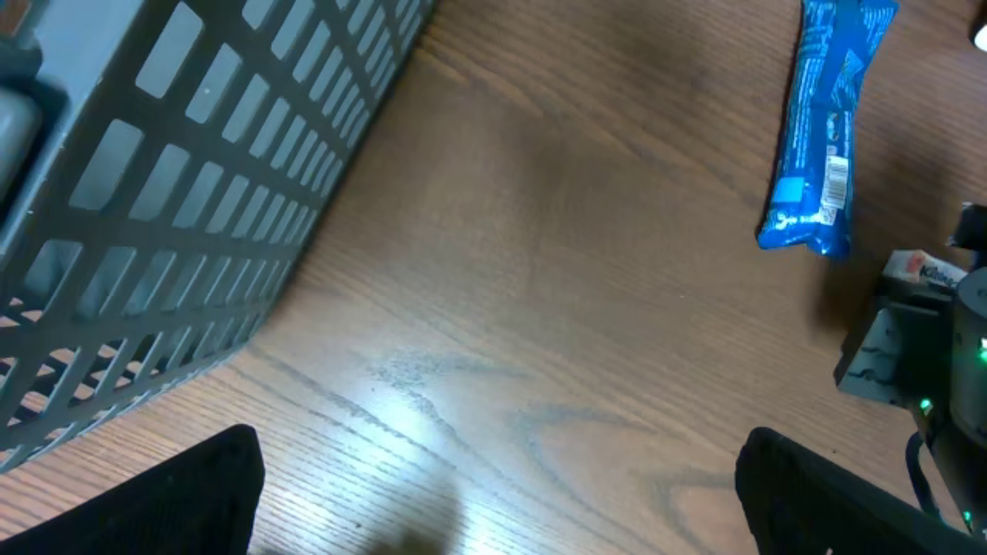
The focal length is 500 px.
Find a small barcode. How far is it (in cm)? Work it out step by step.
Position in the image: (838, 164)
Endpoints: (832, 208), (839, 157)
Span in pixels = sqrt((839 - 832)^2 + (208 - 157)^2) = 51 px
True span: about 3.6 cm
Depth = focal length * true span / span in pixels = 500 * 3.6 / 51 = 35.3 cm
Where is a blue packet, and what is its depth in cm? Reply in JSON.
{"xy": [844, 23], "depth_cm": 35.5}
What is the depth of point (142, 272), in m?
0.175
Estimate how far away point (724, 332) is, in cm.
37.4
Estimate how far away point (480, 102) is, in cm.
38.0
